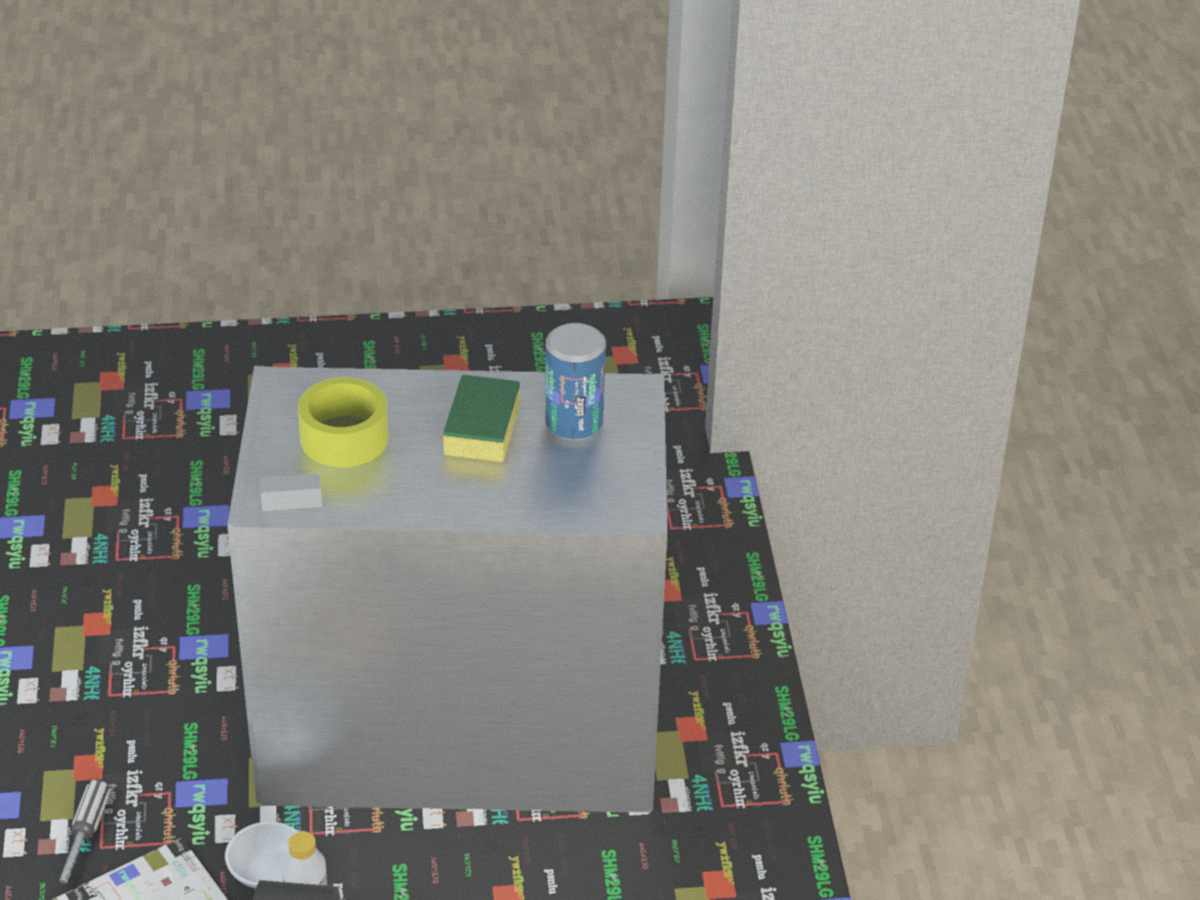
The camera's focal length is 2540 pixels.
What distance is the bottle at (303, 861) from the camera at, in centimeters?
284 cm
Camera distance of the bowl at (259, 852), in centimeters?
299 cm
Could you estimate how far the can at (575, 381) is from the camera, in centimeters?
280 cm
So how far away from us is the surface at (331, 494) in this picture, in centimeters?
279 cm
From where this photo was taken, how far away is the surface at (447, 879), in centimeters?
297 cm
